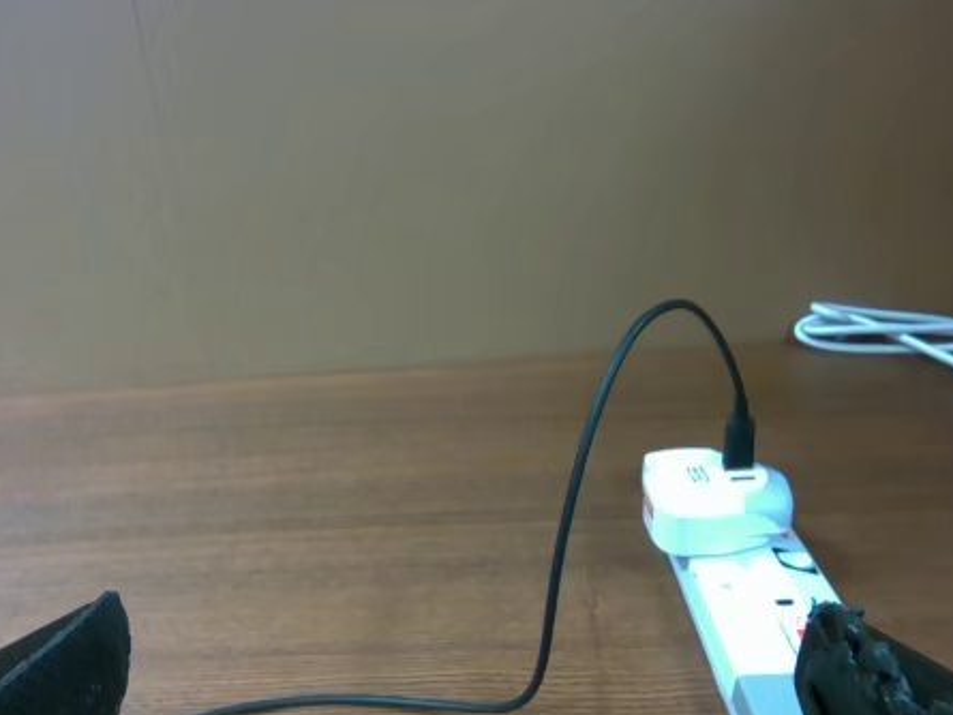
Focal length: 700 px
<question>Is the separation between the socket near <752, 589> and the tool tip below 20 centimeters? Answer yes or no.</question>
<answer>no</answer>
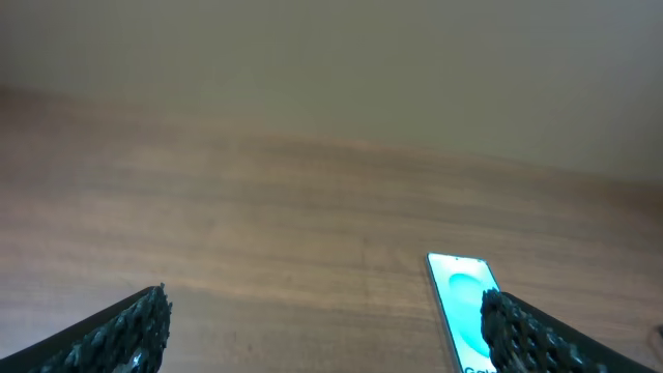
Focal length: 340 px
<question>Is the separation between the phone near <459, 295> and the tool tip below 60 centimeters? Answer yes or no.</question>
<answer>yes</answer>
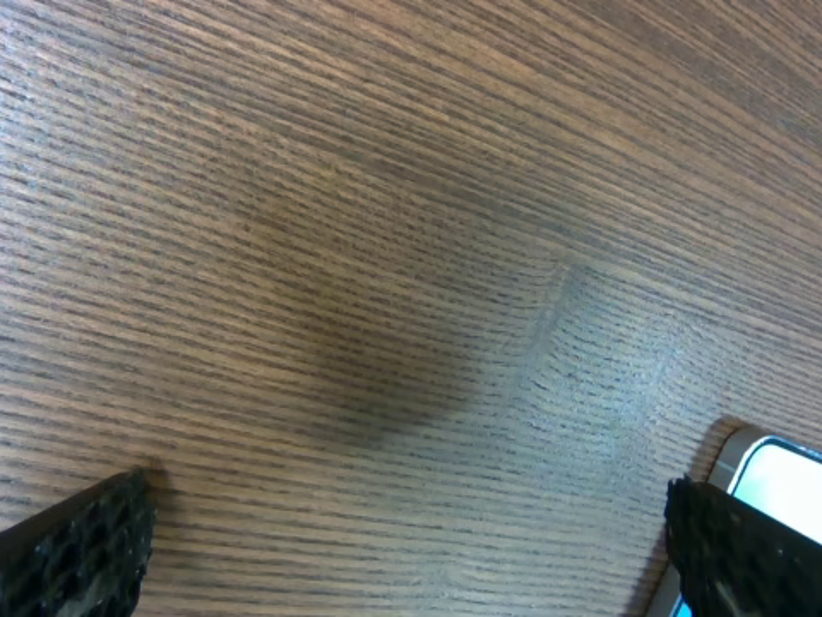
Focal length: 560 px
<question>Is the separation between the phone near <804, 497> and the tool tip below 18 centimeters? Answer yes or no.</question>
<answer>yes</answer>
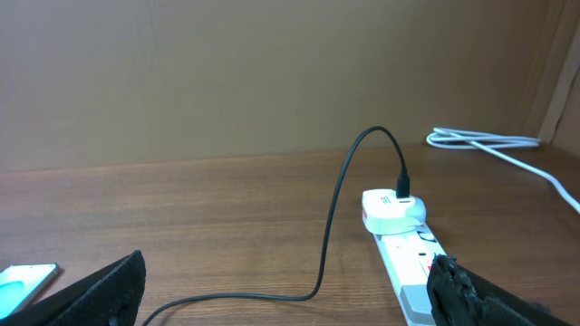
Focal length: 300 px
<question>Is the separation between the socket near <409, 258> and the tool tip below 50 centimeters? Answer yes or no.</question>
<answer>yes</answer>
